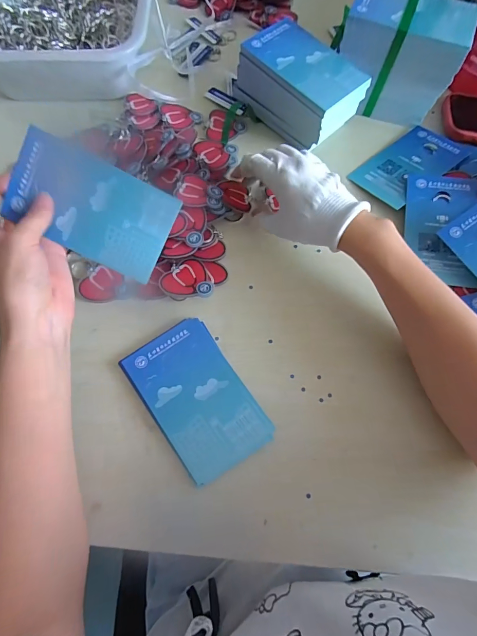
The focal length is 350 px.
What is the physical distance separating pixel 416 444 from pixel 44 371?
0.319 metres

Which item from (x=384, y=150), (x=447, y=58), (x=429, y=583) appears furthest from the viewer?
(x=384, y=150)

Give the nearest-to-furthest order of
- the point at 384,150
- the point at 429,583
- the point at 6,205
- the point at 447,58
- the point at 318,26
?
1. the point at 429,583
2. the point at 6,205
3. the point at 447,58
4. the point at 384,150
5. the point at 318,26

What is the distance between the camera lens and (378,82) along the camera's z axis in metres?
0.441

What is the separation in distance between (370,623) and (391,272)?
0.254 meters

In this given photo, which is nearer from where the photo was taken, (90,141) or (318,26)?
(90,141)

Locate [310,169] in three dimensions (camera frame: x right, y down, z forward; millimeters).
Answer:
(71, -146, 347)

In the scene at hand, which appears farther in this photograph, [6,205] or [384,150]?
[384,150]

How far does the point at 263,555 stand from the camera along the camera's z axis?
0.961 ft

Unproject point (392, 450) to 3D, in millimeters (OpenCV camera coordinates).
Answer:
(142, 122, 323)

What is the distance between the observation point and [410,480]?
31.4 centimetres

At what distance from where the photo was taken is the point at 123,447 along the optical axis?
1.043 ft

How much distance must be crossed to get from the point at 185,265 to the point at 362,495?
11.07 inches

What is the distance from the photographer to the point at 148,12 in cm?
43.5

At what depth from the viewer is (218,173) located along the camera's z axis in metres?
0.424

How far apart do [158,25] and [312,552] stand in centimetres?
63.0

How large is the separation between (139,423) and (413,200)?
38.7 cm

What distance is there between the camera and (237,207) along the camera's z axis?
1.314ft

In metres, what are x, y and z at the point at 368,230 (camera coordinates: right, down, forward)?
(0.118, -0.079, 0.320)

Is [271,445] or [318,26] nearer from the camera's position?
[271,445]

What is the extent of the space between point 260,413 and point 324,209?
0.201m

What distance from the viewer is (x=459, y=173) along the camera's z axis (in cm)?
42.2

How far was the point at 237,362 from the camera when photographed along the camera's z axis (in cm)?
35.0
